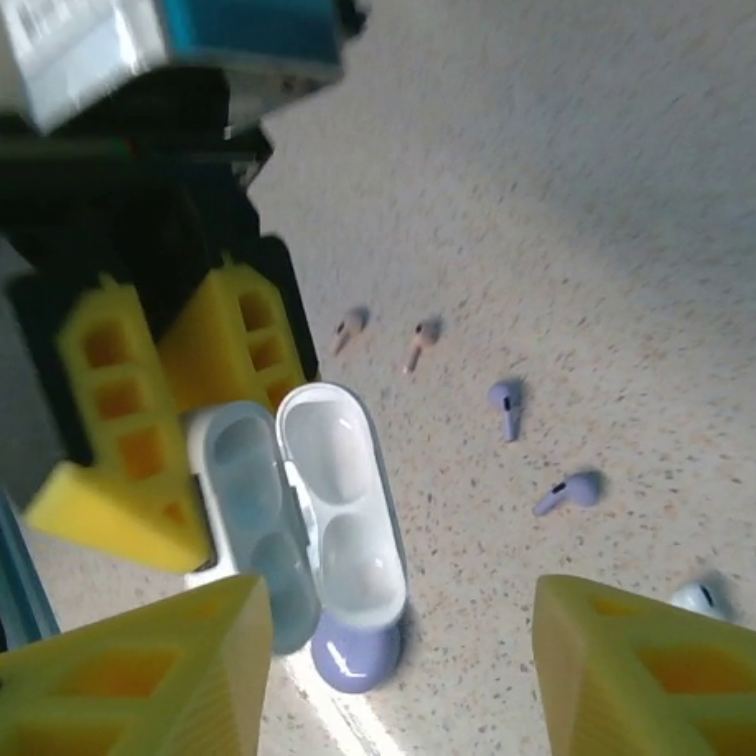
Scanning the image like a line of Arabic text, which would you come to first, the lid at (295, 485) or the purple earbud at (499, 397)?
The purple earbud.
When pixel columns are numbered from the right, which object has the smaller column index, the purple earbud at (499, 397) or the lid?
The purple earbud.
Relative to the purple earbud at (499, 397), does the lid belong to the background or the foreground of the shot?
The foreground.
